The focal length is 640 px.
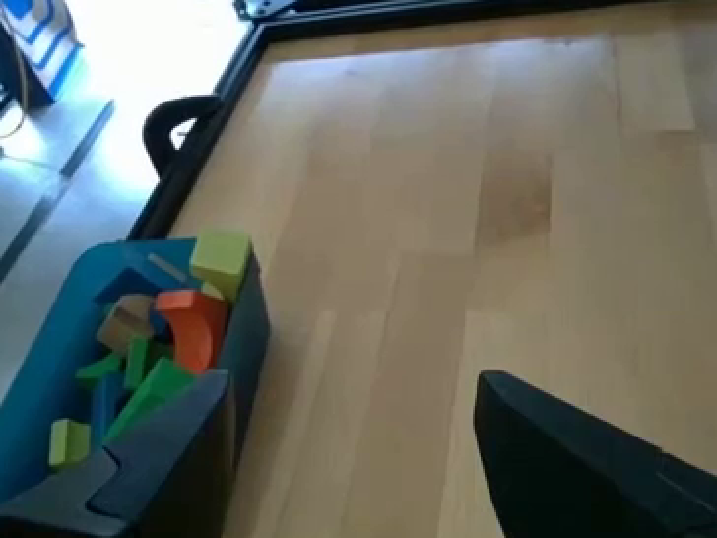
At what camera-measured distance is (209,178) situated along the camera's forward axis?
0.550m

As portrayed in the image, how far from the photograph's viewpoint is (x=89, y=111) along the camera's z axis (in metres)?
2.584

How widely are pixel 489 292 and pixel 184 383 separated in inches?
7.83

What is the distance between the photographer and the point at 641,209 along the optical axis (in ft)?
1.439

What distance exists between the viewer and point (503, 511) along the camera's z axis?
3.74 inches

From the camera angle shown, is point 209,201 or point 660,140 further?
point 209,201

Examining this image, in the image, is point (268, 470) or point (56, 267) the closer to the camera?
point (268, 470)

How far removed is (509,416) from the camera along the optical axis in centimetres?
9.2

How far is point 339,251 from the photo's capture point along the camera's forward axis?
46.1 centimetres

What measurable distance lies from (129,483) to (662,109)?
0.523m

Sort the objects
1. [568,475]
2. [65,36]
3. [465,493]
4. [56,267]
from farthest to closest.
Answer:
[65,36]
[56,267]
[465,493]
[568,475]

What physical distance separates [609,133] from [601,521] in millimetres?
468

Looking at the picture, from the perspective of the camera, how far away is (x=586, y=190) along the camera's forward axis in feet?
1.507

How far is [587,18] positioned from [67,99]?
2.599 meters

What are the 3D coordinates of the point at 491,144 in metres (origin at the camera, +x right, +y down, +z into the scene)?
(0.100, -0.095, 0.513)

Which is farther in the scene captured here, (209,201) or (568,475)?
(209,201)

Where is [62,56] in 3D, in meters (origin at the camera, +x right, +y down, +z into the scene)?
(-1.365, -0.982, 2.819)

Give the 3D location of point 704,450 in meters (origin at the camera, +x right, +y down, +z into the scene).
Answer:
(0.165, 0.088, 0.325)

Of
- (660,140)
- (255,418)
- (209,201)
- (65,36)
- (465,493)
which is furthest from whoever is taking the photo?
(65,36)

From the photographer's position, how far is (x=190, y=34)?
288.4 cm

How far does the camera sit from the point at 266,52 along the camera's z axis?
0.684 m

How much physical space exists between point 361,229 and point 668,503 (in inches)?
16.27

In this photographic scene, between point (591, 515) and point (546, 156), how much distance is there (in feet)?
1.462
